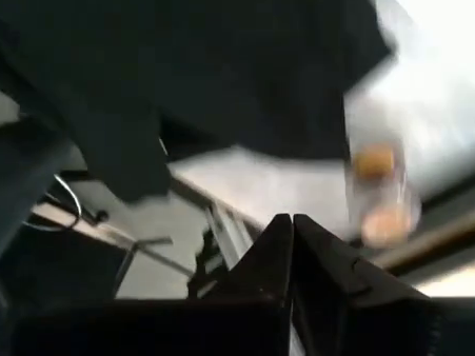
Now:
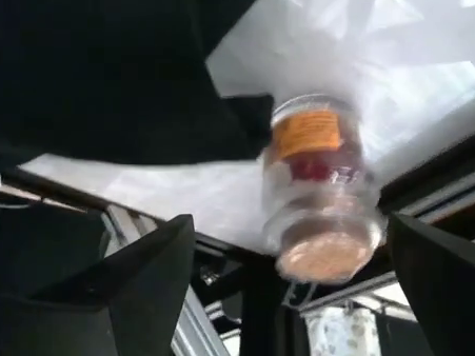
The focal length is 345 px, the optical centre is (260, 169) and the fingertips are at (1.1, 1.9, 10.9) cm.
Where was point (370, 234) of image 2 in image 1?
[412, 212]
